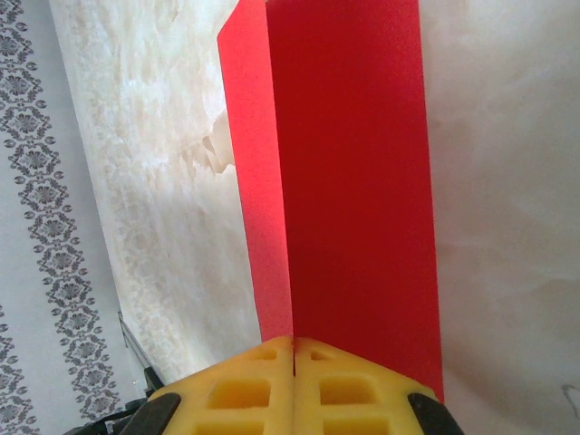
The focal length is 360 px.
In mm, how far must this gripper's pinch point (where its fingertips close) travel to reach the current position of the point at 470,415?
50

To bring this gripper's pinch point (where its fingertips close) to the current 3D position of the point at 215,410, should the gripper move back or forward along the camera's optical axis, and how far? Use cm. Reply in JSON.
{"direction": "back", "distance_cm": 3.4}

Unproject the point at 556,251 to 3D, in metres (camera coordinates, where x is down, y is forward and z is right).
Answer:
(0.006, 0.069, 0.052)

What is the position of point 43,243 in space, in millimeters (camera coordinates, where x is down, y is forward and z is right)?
(38, 611, -426)

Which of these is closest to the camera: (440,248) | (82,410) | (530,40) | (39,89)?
(530,40)

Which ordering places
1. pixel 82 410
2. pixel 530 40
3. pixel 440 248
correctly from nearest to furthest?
1. pixel 530 40
2. pixel 440 248
3. pixel 82 410

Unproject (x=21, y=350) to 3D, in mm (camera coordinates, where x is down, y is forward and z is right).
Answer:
(222, 607, -463)

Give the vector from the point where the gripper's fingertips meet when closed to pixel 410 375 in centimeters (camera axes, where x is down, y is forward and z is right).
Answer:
(0.7, 0.3, 3.2)

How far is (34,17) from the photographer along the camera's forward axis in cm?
57.7

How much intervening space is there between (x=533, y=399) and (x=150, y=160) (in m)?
0.28

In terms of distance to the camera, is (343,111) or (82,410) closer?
(343,111)

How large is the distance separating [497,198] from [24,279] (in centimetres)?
72.9

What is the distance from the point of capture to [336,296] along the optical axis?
3.46 inches

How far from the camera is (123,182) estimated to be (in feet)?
1.26

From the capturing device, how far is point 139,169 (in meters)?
0.32

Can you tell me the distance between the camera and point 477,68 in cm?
7.3

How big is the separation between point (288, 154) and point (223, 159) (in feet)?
0.34

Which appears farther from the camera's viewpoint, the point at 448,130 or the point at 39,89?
the point at 39,89

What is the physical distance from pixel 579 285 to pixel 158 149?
254 millimetres

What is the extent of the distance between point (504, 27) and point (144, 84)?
0.798ft

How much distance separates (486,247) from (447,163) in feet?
0.07

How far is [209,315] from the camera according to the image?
0.813ft

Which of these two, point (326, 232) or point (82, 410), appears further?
point (82, 410)

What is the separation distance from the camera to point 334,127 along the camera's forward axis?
0.263 ft

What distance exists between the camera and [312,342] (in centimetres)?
8.6

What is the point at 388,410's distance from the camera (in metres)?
0.06

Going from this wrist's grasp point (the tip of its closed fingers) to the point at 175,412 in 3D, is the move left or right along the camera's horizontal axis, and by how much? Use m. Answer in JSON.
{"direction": "left", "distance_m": 0.020}
